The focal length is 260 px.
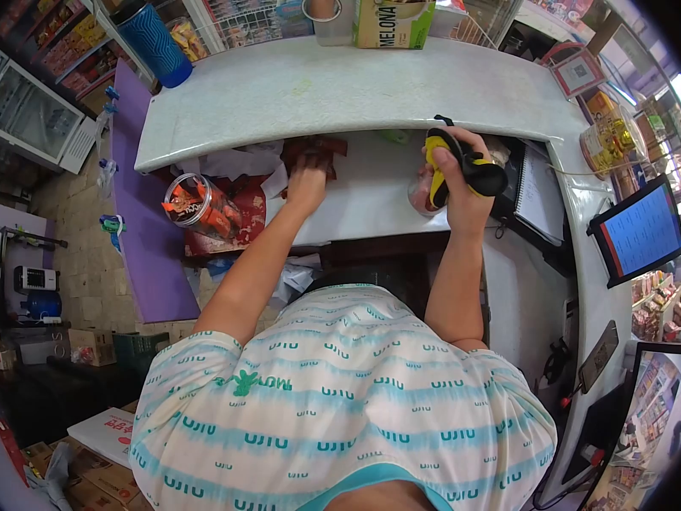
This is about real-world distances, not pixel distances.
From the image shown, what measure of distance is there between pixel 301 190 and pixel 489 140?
0.400m

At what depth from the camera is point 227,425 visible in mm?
146

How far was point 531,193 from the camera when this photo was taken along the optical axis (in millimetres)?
448

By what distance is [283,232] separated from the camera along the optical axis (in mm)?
431

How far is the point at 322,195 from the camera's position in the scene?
49.6 cm

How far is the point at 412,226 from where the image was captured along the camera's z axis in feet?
1.825

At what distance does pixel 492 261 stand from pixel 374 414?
516mm

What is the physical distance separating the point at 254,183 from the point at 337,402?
516 mm

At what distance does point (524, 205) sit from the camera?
0.443m

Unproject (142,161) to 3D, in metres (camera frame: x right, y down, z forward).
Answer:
(-0.369, -0.182, 0.365)

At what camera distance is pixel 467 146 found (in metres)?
0.221

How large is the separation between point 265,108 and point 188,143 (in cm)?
14.7

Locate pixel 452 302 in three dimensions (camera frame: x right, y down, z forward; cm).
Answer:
(15.2, 6.2, 32.9)

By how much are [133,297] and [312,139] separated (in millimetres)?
492

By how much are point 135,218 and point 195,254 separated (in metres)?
0.180

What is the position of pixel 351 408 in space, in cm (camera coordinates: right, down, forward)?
(1.1, 12.5, 18.8)

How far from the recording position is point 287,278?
2.242ft

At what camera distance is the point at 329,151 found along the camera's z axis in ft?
1.878
